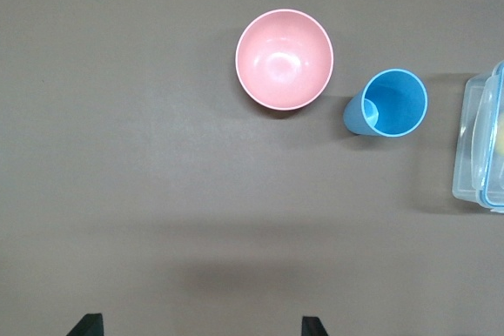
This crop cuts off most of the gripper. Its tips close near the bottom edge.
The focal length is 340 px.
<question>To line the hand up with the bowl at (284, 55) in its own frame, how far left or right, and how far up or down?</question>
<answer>right 9.8 centimetres, up 23.5 centimetres</answer>
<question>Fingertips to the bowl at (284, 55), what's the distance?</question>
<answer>44.2 centimetres</answer>
